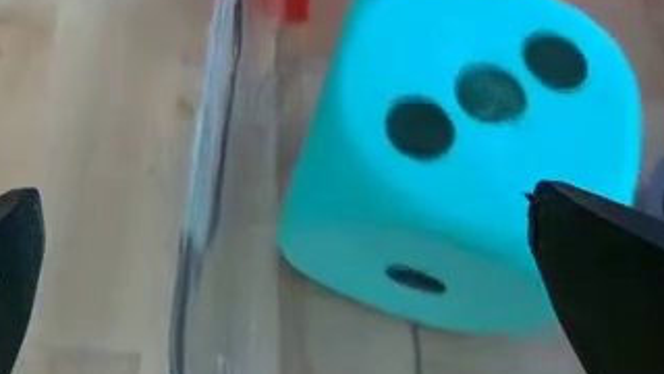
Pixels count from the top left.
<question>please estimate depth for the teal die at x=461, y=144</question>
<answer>It's 6.5 in away.</answer>
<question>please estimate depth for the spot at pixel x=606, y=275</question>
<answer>It's 3.8 in away.</answer>
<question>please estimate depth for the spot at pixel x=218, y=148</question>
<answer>It's 9.7 in away.</answer>
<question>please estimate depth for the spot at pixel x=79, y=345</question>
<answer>It's 8.4 in away.</answer>
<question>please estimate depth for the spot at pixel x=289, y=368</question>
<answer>It's 8.8 in away.</answer>
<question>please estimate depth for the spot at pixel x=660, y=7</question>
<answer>It's 12.2 in away.</answer>
